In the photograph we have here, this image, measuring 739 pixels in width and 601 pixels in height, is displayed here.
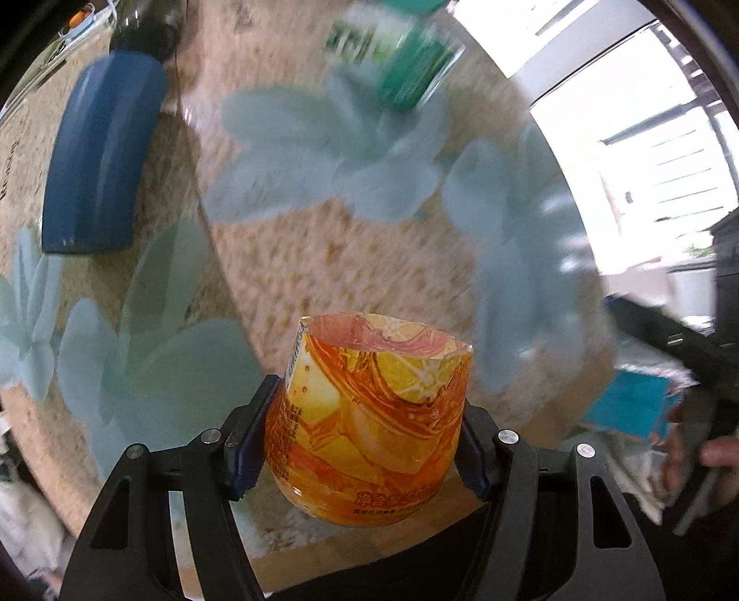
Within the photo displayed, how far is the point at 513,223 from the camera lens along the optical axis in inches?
8.99

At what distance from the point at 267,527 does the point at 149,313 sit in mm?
195

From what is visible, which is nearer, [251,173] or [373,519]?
[373,519]

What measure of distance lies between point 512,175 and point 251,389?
0.29 m

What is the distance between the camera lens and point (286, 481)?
0.240ft

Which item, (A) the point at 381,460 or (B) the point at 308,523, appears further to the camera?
(B) the point at 308,523

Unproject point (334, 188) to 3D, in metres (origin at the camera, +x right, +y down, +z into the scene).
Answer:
(-0.022, -0.085, 0.191)

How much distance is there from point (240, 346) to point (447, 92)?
0.30m

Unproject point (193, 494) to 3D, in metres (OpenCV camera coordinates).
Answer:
(-0.042, 0.046, 0.049)

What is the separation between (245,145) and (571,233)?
13.28 inches

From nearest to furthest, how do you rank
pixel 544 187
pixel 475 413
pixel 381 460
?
pixel 381 460 → pixel 475 413 → pixel 544 187

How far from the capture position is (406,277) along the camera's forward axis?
203 millimetres

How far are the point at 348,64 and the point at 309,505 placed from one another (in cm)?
31.2

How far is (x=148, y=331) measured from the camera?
159 mm

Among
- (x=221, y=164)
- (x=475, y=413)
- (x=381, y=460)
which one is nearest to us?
(x=381, y=460)

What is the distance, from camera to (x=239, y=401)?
17.5 cm

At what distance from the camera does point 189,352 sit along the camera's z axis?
0.549 ft

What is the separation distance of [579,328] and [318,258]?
289 mm

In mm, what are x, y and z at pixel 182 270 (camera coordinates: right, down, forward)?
(-126, -25, 166)

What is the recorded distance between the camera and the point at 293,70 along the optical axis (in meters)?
0.18

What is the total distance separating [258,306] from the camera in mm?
179

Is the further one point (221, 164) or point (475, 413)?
point (221, 164)

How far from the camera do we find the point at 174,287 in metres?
0.17
